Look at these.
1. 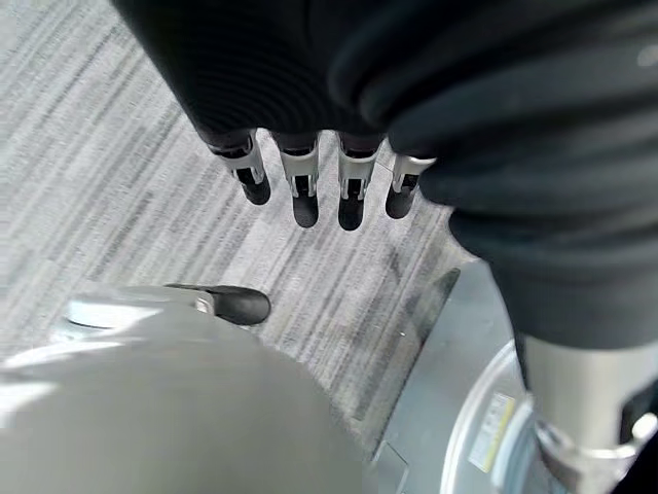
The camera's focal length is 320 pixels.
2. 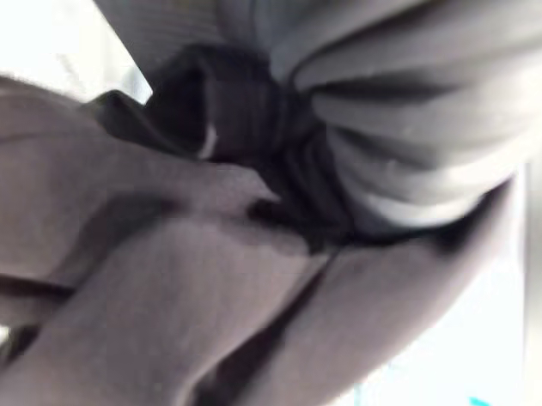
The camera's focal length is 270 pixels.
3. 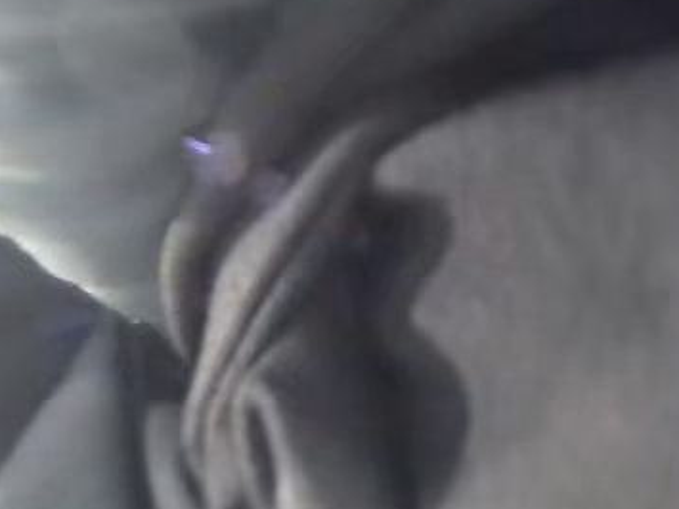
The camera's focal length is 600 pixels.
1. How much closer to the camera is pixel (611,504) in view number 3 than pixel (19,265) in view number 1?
43.0 cm
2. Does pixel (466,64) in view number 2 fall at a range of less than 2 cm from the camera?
no
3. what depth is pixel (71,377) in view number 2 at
approx. 4.6 cm
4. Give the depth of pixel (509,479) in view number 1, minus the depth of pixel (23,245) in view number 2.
28.4 cm
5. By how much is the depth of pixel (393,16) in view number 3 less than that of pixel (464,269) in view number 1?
55.5 cm
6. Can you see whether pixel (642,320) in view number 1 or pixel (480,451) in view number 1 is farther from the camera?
pixel (480,451) in view number 1
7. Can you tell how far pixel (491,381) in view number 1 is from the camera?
approx. 42.4 cm
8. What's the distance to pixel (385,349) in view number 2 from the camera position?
approx. 7.0 cm
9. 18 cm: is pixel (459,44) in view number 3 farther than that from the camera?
no
